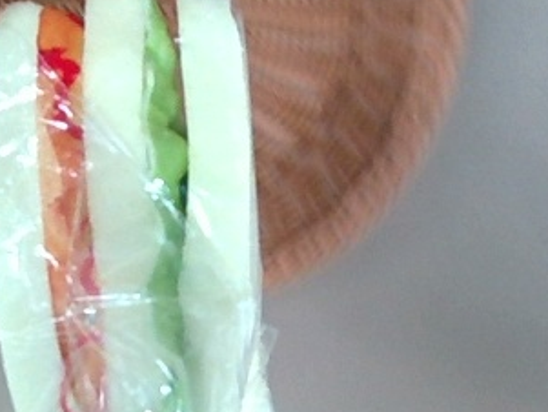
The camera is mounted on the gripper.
1. What's the length of the vector from the wedge seen at (122, 305) to the spot at (337, 241), in mm? No need to be exact. Use a full sentence.
A string stretched from the wedge seen at (122, 305) to the spot at (337, 241) would measure 232 mm.
2. What's the camera depth reading for the wedge seen at (122, 305), in mm? No need to be exact. Use a full sentence.
As far as I can tell, the wedge seen at (122, 305) is 113 mm from the camera.
3. the depth at the spot at (406, 372), in mm? No need to be exact. Use a full sentence.
The range from the camera to the spot at (406, 372) is 447 mm.
4. How distant is the spot at (406, 372) from the spot at (101, 327), in mm? No need to be exact. Use a full sentence.
The 3D distance between the spot at (101, 327) and the spot at (406, 372) comes to 364 mm.
